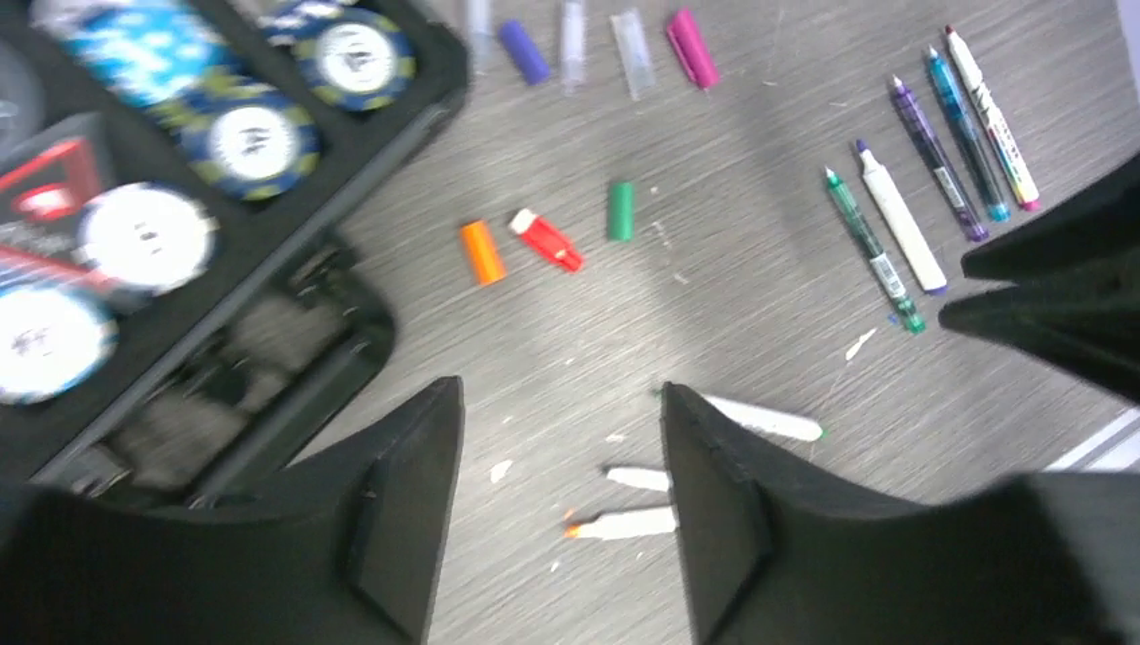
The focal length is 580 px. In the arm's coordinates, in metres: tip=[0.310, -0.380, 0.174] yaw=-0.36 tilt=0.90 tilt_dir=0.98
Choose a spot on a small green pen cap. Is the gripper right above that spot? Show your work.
Small green pen cap: at (619, 188)
Spot straight below the gripper: (481, 360)
Offset right in the image ~ 0.070 m
Offset up in the image ~ 0.089 m
Image right, in the arm's axes = (cos(yaw), sin(yaw)) = (cos(-0.36), sin(-0.36)) = (0.936, -0.352)
Image up, in the arm's axes = (-sin(yaw), cos(yaw)) = (0.352, 0.936)
Move = offset right * image right + offset up * image up = 0.070 * (0.936, -0.352) + 0.089 * (0.352, 0.936) = (0.097, 0.059) m
New position = tip + move = (0.310, -0.380) + (0.097, 0.059) = (0.407, -0.321) m
Length of the move = sqrt(0.097**2 + 0.059**2) = 0.114 m
Lined up (within 0.02 m)? 0.114 >= 0.02, so no
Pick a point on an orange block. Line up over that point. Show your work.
Orange block: at (484, 258)
Spot straight below the gripper: (481, 360)
Offset right in the image ~ 0.000 m
Offset up in the image ~ 0.051 m
Image right, in the arm's axes = (cos(yaw), sin(yaw)) = (cos(-0.36), sin(-0.36)) = (0.936, -0.352)
Image up, in the arm's axes = (-sin(yaw), cos(yaw)) = (0.352, 0.936)
Move = offset right * image right + offset up * image up = 0.000 * (0.936, -0.352) + 0.051 * (0.352, 0.936) = (0.018, 0.048) m
New position = tip + move = (0.310, -0.380) + (0.018, 0.048) = (0.328, -0.332) m
Length of the move = sqrt(0.018**2 + 0.048**2) = 0.051 m
Already lined up (within 0.02 m)? 0.051 >= 0.02, so no
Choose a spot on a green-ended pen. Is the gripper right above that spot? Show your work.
Green-ended pen: at (844, 200)
Spot straight below the gripper: (481, 360)
Offset right in the image ~ 0.212 m
Offset up in the image ~ 0.092 m
Image right, in the arm's axes = (cos(yaw), sin(yaw)) = (cos(-0.36), sin(-0.36)) = (0.936, -0.352)
Image up, in the arm's axes = (-sin(yaw), cos(yaw)) = (0.352, 0.936)
Move = offset right * image right + offset up * image up = 0.212 * (0.936, -0.352) + 0.092 * (0.352, 0.936) = (0.231, 0.011) m
New position = tip + move = (0.310, -0.380) + (0.231, 0.011) = (0.541, -0.369) m
Length of the move = sqrt(0.231**2 + 0.011**2) = 0.231 m
Lined up (within 0.02 m)? 0.231 >= 0.02, so no
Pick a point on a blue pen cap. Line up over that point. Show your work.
Blue pen cap: at (524, 53)
Spot straight below the gripper: (481, 360)
Offset right in the image ~ 0.019 m
Offset up in the image ~ 0.152 m
Image right, in the arm's axes = (cos(yaw), sin(yaw)) = (cos(-0.36), sin(-0.36)) = (0.936, -0.352)
Image up, in the arm's axes = (-sin(yaw), cos(yaw)) = (0.352, 0.936)
Move = offset right * image right + offset up * image up = 0.019 * (0.936, -0.352) + 0.152 * (0.352, 0.936) = (0.071, 0.136) m
New position = tip + move = (0.310, -0.380) + (0.071, 0.136) = (0.381, -0.244) m
Length of the move = sqrt(0.071**2 + 0.136**2) = 0.153 m
Already lined up (within 0.02 m)? 0.153 >= 0.02, so no
